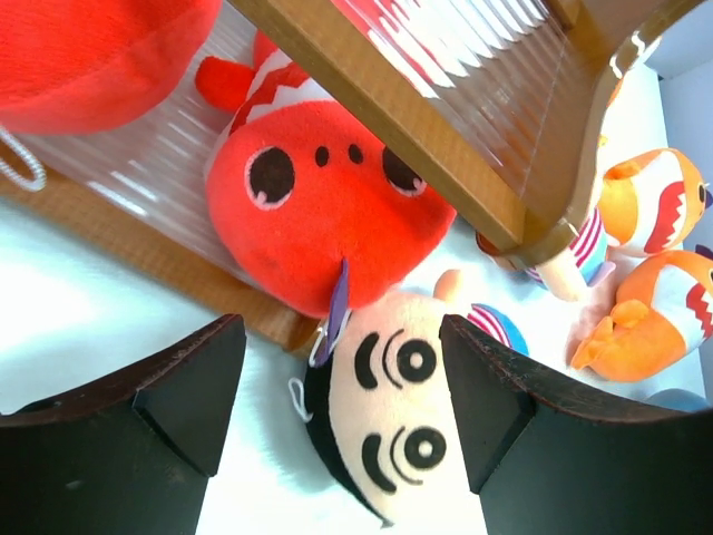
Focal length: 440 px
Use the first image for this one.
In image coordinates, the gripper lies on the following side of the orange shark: left.
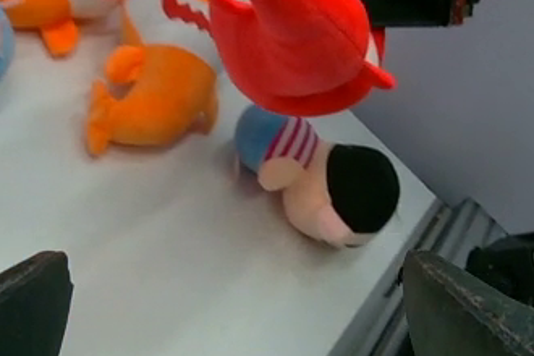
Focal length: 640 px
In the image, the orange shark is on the left.
